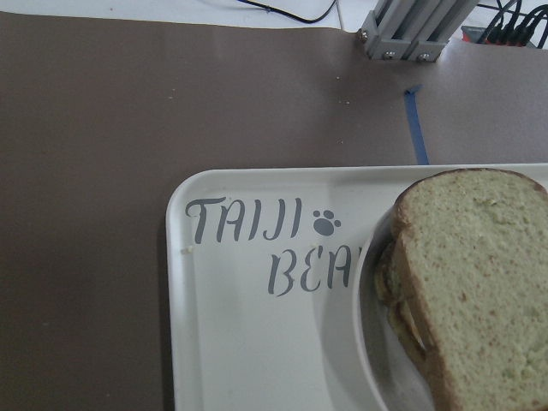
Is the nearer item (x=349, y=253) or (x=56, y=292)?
(x=56, y=292)

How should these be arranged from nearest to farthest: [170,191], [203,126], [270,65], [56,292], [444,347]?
[444,347] < [56,292] < [170,191] < [203,126] < [270,65]

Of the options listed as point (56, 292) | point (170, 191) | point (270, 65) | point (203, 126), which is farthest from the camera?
point (270, 65)

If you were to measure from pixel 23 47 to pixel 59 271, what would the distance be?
0.553 ft

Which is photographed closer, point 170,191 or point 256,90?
point 170,191

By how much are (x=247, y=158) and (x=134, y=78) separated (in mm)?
104

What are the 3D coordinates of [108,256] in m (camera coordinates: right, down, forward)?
(-0.104, 0.030, 0.248)

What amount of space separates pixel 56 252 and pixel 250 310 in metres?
0.124

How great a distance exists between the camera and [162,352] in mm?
236

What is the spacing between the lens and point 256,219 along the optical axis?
0.275 metres

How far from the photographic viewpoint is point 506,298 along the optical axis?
227 mm

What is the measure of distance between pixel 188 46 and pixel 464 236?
0.244 m

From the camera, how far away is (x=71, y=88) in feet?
0.926

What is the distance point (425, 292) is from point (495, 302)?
4.1 centimetres

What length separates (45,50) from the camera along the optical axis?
0.948ft

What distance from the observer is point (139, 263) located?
251 mm

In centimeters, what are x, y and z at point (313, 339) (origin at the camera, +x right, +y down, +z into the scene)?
(2.5, 8.4, 25.4)

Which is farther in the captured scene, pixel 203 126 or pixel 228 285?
pixel 203 126

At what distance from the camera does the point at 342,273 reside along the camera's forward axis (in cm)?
27.3

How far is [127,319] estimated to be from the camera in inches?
9.38

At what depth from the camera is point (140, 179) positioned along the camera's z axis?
270 mm

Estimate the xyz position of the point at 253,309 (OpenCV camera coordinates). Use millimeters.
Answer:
(-13, 65, 254)

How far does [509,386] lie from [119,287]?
226 mm
